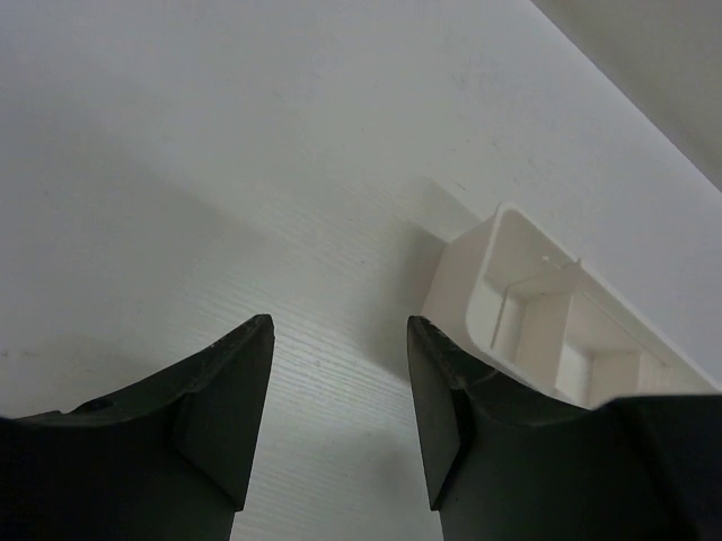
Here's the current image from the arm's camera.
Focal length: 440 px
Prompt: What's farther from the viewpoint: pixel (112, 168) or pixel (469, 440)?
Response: Pixel (112, 168).

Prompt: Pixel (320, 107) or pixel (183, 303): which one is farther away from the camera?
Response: Pixel (320, 107).

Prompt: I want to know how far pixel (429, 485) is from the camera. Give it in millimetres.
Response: 114 mm.

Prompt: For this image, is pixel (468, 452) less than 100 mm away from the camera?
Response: Yes.

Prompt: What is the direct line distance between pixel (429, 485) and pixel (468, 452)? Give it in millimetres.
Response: 47 mm.

